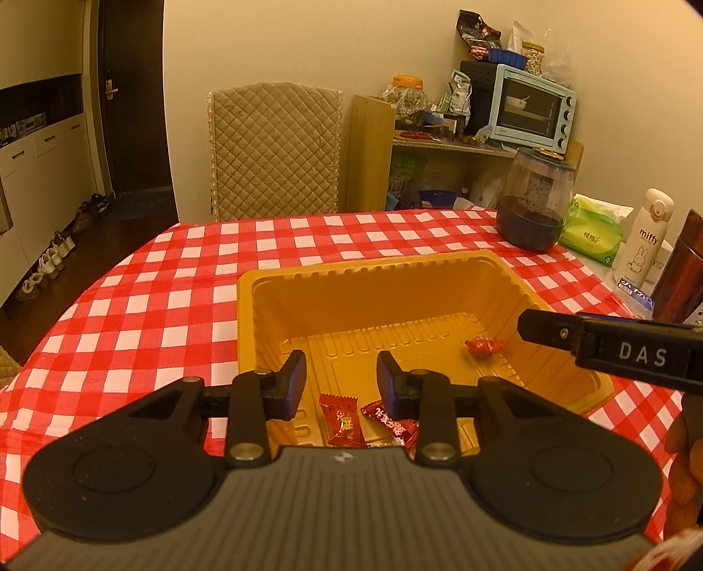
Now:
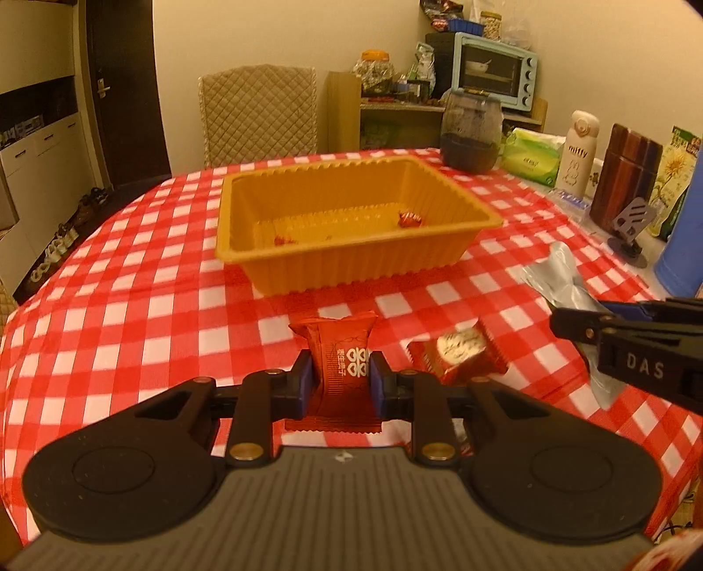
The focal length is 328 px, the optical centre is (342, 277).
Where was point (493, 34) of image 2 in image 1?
[535, 69]
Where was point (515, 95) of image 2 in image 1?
[551, 136]
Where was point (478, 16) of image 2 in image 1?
[518, 46]
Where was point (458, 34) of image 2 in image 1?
[500, 66]
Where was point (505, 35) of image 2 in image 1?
[545, 70]
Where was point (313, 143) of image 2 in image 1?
[333, 177]
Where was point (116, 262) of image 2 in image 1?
[94, 380]
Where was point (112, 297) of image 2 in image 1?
hidden
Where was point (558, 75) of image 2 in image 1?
[598, 118]
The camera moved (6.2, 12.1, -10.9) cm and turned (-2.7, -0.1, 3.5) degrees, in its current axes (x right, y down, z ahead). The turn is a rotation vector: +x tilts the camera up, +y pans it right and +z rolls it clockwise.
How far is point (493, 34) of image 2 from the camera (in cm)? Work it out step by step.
Same point in image 1: (535, 69)
Lens distortion: too large to triangulate
Estimated depth ≈ 95.7 cm
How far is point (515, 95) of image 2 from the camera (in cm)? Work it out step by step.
Same point in image 1: (551, 136)
Lens distortion: too large to triangulate
Estimated depth ≈ 113.3 cm
